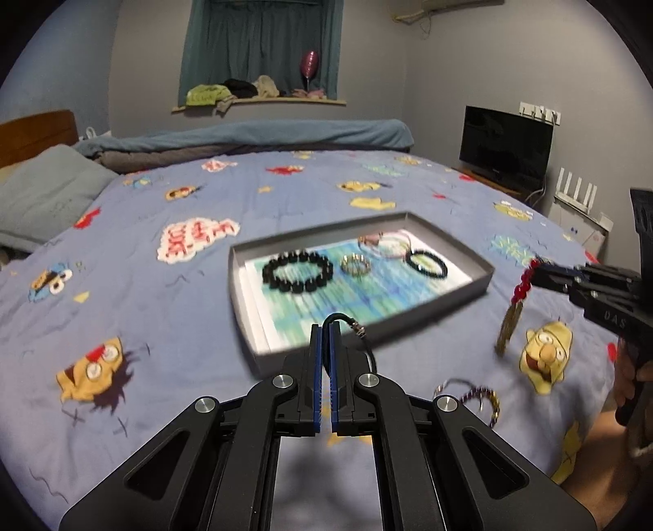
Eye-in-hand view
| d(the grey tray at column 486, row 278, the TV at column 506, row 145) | 60.1 inches |
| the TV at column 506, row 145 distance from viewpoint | 45.2 inches |
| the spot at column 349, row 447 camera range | 5.9 inches |
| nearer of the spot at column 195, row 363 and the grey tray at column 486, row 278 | the spot at column 195, row 363 |
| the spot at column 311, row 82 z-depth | 88.2 inches |
